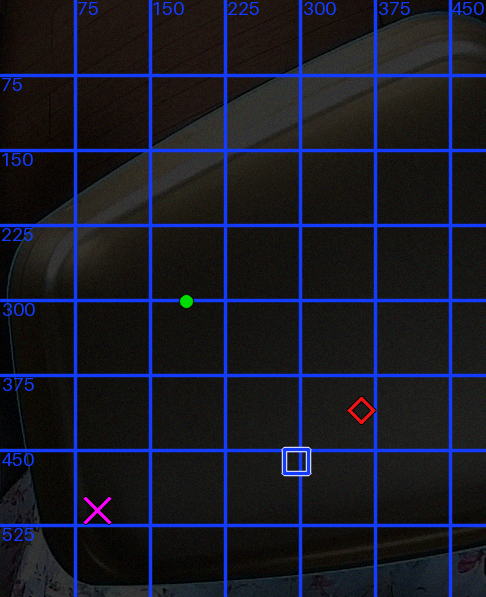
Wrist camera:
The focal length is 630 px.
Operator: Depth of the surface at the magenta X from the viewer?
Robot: 0.32m from the camera.
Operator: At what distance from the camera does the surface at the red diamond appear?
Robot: About 0.24m from the camera.
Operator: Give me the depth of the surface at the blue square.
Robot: Depth: 0.26m.
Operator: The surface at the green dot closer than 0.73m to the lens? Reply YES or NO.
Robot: YES
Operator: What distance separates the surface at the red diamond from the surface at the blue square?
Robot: Somewhere around 0.04m.
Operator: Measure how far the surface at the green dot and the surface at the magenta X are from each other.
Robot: Roughly 0.12m.
